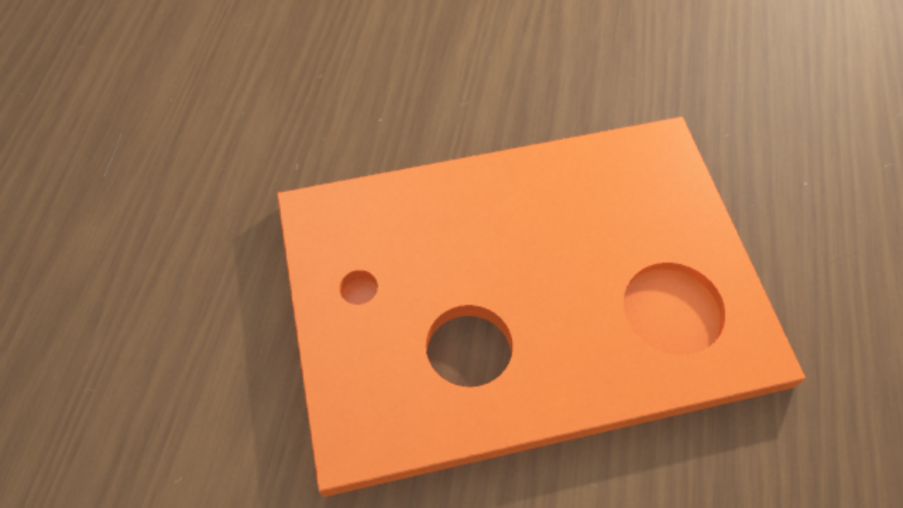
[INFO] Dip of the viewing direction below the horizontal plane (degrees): 62°
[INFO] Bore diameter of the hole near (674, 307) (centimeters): 4 centimetres
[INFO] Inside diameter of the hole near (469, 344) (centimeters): 4 centimetres
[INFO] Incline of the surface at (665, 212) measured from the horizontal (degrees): 0°
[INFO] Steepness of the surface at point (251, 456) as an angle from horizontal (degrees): 0°
